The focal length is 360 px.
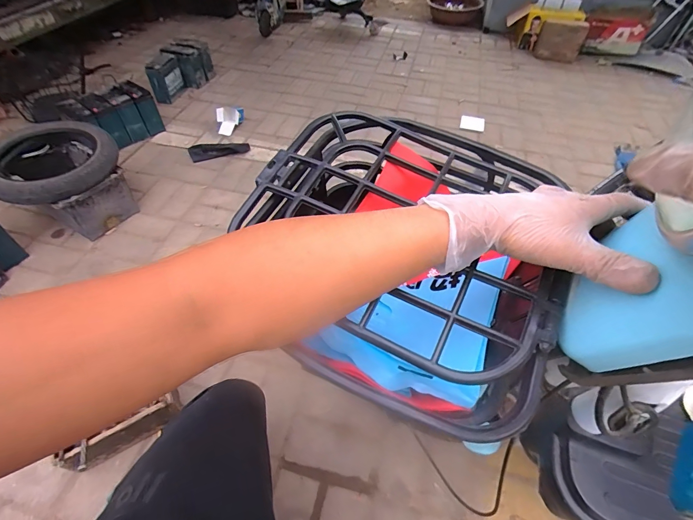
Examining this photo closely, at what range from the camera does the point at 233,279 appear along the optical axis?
0.236 m

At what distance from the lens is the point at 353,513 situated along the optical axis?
2.274 ft

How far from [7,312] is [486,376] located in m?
0.305

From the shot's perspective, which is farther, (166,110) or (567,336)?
(166,110)

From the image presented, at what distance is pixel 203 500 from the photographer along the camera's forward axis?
1.516 ft

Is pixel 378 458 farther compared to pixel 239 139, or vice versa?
pixel 239 139

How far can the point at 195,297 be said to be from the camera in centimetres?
22.8

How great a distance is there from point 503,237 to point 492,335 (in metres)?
0.081

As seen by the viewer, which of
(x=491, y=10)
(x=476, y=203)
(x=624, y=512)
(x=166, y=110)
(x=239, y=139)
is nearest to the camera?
(x=476, y=203)

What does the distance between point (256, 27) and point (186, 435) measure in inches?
95.11

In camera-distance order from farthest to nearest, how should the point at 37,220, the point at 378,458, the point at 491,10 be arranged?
the point at 491,10 → the point at 37,220 → the point at 378,458

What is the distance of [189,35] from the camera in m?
2.177

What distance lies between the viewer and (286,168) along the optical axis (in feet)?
1.252

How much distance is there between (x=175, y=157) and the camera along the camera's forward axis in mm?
1421

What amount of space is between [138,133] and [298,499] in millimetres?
1446

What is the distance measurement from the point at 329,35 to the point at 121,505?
2.625m

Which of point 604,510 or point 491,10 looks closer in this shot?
point 604,510

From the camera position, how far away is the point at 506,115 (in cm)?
171.4

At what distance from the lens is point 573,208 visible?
0.882ft

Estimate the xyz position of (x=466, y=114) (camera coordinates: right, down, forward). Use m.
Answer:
(0.573, -0.697, 1.706)

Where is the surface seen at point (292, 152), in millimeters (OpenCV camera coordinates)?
(-59, -117, 388)

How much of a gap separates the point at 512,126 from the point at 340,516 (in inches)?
65.13

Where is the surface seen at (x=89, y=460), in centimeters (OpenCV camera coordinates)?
(-50.3, 39.2, 69.8)
